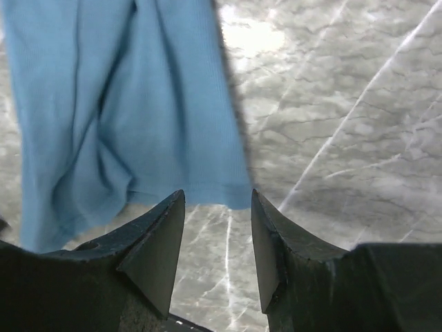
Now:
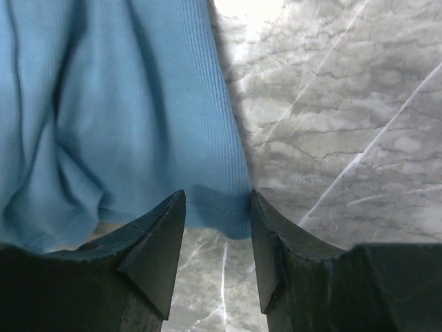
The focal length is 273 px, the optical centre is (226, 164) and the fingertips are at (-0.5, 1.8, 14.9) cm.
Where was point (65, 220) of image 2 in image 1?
[99, 201]
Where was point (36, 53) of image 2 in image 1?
[92, 67]
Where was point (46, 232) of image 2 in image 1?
[80, 214]
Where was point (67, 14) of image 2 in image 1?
[116, 39]
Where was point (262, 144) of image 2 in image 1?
[258, 133]
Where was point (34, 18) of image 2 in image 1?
[94, 42]
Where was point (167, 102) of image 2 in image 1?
[186, 102]
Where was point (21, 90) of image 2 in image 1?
[76, 94]
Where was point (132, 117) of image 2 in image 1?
[160, 114]
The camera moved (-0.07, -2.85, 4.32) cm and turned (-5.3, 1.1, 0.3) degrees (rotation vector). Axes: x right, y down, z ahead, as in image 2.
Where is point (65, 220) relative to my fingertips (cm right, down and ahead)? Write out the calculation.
Match in image 1: (99, 201)
Lens distortion: small
Without the rotation = (99, 201) rotated by (5.3, -1.1, -0.3) degrees = (94, 176)
Parallax in y = 176 - 220 = -44 px
Pixels from centre = 176 - 164 = 12 px
Depth = (focal length * move down - pixels from centre * move ahead) / parallax = (273 * (-2.85) - 12 * 4.32) / (-44) = (-778.05 - 51.84) / (-44) = -829.89 / (-44) = 18.9 cm
Right of the camera: about -11.3 cm
Down from the camera: about 3.9 cm
From the fingertips = (right, down, depth) - fingertips = (-11.3, 3.9, 18.9) - (-0.5, 1.8, 14.9) = (-10.8, 2.1, 4.0) cm
Between the fingers? no
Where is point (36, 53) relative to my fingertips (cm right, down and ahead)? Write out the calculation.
Match in image 1: (92, 67)
Lens distortion: small
Without the rotation = (92, 67) rotated by (5.3, -1.1, -0.3) degrees = (79, 37)
Parallax in x = 79 - 36 = 43 px
Pixels from centre = 79 - 226 = -147 px
Depth = (focal length * move right - pixels from centre * move ahead) / parallax = (273 * (-0.07) - (-147) * 4.32) / 43 = (-19.11 - (-635.04)) / 43 = 615.93 / 43 = 14.3 cm
Right of the camera: about -10.1 cm
Down from the camera: about -5.9 cm
From the fingertips = (right, down, depth) - fingertips = (-10.1, -5.9, 14.3) - (-0.5, 1.8, 14.9) = (-9.6, -7.7, -0.6) cm
Between the fingers? no
